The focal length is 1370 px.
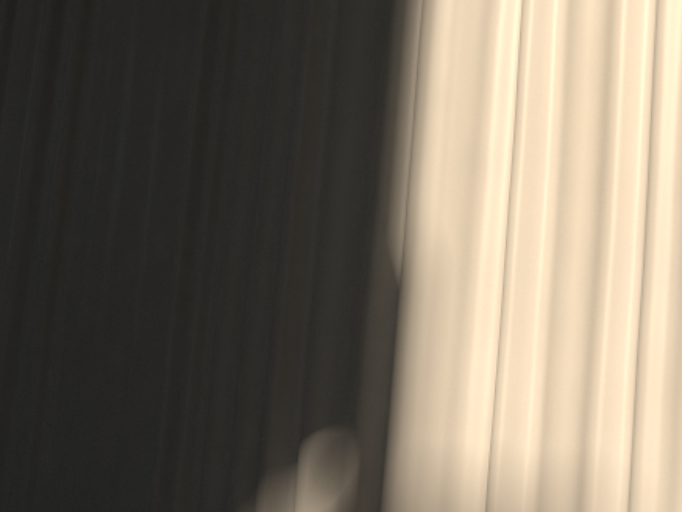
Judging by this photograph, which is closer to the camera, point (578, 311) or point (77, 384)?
point (578, 311)

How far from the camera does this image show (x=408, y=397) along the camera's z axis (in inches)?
247

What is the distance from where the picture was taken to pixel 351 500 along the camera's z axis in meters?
6.38

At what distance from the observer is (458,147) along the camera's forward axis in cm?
643

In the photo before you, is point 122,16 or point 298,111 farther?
point 122,16

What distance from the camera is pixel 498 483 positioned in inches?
230

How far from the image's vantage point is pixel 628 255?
19.0ft

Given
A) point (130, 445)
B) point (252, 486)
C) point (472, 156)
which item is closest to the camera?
point (472, 156)

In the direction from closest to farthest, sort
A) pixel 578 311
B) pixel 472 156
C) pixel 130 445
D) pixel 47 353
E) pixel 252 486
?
pixel 578 311, pixel 472 156, pixel 252 486, pixel 130 445, pixel 47 353

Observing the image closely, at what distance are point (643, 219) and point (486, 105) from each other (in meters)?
0.97

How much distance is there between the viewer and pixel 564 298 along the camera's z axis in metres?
5.89

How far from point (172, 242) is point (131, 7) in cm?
155

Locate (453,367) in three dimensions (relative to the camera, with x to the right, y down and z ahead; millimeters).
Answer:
(506, 505, 6186)

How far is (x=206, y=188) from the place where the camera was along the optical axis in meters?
7.39

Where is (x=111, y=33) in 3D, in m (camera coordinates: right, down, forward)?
(-1.38, -1.33, 8.27)

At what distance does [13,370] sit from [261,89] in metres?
2.44

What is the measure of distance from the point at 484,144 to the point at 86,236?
2.83 metres

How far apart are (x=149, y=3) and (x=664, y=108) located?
3487 millimetres

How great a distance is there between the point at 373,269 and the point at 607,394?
1401mm

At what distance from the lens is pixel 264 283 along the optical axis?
705cm

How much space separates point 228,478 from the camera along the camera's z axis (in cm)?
696

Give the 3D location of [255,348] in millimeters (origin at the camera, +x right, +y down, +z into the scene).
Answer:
(-440, 477, 6997)

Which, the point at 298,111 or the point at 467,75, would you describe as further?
the point at 298,111
